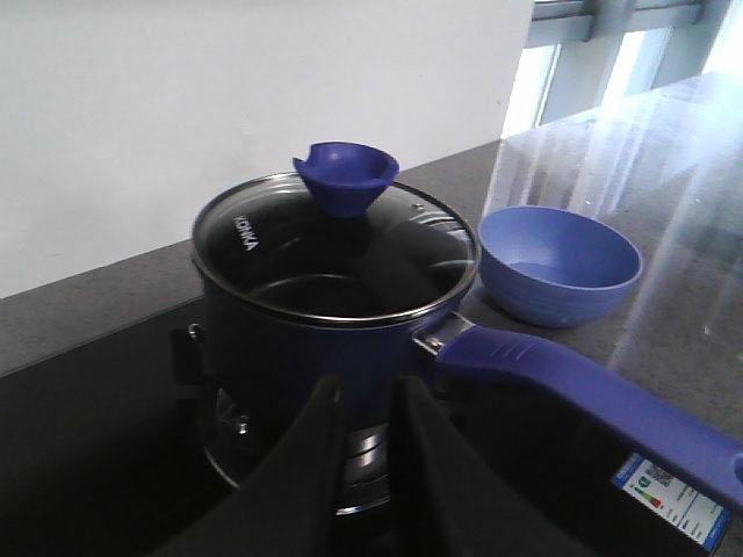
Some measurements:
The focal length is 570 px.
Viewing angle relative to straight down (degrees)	55
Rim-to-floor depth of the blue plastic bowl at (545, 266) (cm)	5.8
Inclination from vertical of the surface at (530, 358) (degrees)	67
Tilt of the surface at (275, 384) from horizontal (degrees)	88
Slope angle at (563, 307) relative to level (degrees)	70
